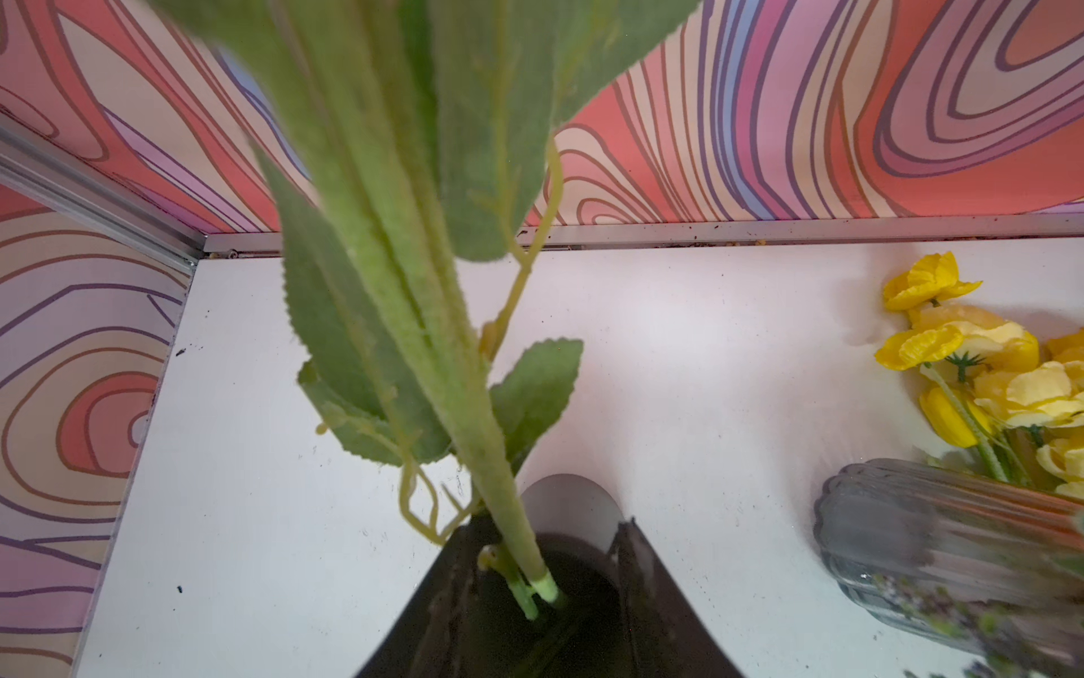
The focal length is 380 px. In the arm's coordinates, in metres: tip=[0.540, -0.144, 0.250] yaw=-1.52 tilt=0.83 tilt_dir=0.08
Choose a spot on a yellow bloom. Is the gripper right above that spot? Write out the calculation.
Yellow bloom: pixel (931, 281)
Spot straight below the gripper: (555, 504)
Gap right in the image ≈ 0.312 m
Gap up in the image ≈ 0.159 m
Image right, in the arm's axes = (cos(yaw), sin(yaw)) = (cos(-1.52), sin(-1.52)) = (0.051, -0.999)
Image up, in the arm's axes = (-sin(yaw), cos(yaw)) = (0.999, 0.051)
Move = gap right · image right + gap up · image up = 0.312 · (0.051, -0.999) + 0.159 · (0.999, 0.051) = (0.175, -0.304) m
Goal = tip + move = (0.540, -0.144) + (0.175, -0.304) = (0.715, -0.448) m
Distance to move = √(0.175² + (-0.304)²) = 0.351 m
Lined up (within 0.02 m)? 0.351 ≥ 0.02, so no
